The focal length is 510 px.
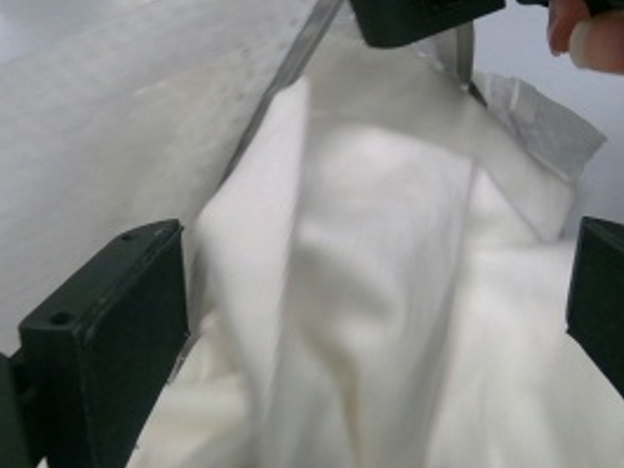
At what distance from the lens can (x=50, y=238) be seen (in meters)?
0.23

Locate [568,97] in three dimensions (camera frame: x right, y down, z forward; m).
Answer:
(0.147, -0.078, 0.285)

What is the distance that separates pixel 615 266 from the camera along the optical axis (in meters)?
0.09

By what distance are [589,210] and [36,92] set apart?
0.986 ft

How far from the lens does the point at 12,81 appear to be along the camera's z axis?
29.4 cm

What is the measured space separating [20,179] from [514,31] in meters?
0.30

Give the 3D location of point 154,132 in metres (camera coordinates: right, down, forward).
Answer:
(-0.082, -0.053, 0.268)

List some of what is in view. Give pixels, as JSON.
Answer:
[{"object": "cloth", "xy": [380, 325]}]

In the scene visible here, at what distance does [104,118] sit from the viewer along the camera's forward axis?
277 mm

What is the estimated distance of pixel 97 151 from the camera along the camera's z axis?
0.26m

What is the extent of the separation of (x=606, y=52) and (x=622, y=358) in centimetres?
10.6

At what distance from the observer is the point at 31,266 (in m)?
0.23

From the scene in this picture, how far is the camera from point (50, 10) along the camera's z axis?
33.4 cm

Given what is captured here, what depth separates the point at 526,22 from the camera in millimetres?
328
